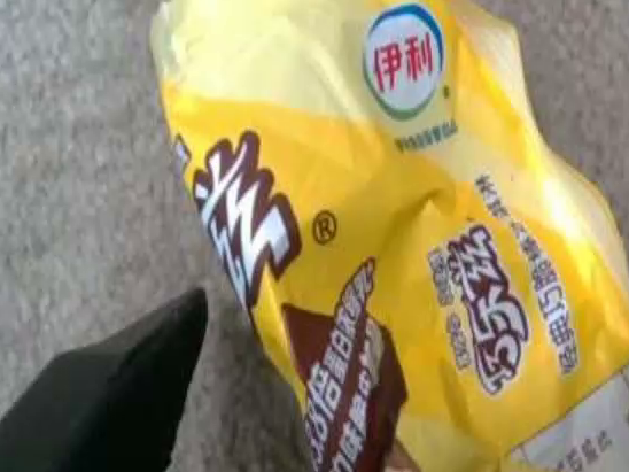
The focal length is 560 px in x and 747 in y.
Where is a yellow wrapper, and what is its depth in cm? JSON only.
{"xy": [424, 265], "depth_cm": 10.2}
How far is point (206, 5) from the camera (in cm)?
9.6
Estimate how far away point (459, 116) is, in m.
0.111
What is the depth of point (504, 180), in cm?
11.1
